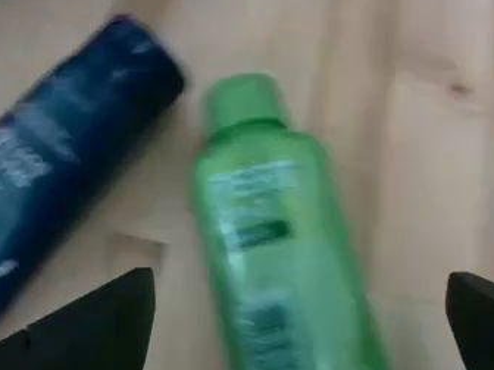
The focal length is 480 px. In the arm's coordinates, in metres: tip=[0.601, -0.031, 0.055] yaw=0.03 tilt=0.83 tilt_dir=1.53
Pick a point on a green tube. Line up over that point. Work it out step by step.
Green tube: at (284, 275)
Going straight down, the gripper lands at: (302, 290)
Offset right in the image ≈ -0.005 m
Offset up in the image ≈ 0.001 m
Image right, in the arm's axes = (cos(yaw), sin(yaw)) = (cos(0.03), sin(0.03)) = (1.000, 0.030)
Image up, in the arm's axes = (-sin(yaw), cos(yaw)) = (-0.030, 1.000)
Move = offset right × image right + offset up × image up = -0.005 × (1.000, 0.030) + 0.001 × (-0.030, 1.000) = (-0.005, 0.001) m
Target = tip + move = (0.601, -0.031) + (-0.005, 0.001) = (0.596, -0.030) m
Length of the move = √((-0.005)² + 0.001²) = 0.005 m
Already lined up (within 0.02 m)? 0.005 < 0.02, so yes
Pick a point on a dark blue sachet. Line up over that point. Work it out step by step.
Dark blue sachet: at (5, 247)
Going straight down, the gripper lands at: (302, 290)
Offset right in the image ≈ -0.073 m
Offset up in the image ≈ 0.012 m
Image right, in the arm's axes = (cos(yaw), sin(yaw)) = (cos(0.03), sin(0.03)) = (1.000, 0.030)
Image up, in the arm's axes = (-sin(yaw), cos(yaw)) = (-0.030, 1.000)
Move = offset right × image right + offset up × image up = -0.073 × (1.000, 0.030) + 0.012 × (-0.030, 1.000) = (-0.073, 0.010) m
Target = tip + move = (0.601, -0.031) + (-0.073, 0.010) = (0.528, -0.021) m
Length of the move = √((-0.073)² + 0.010²) = 0.074 m
Already lined up (within 0.02 m)? 0.074 ≥ 0.02, so no
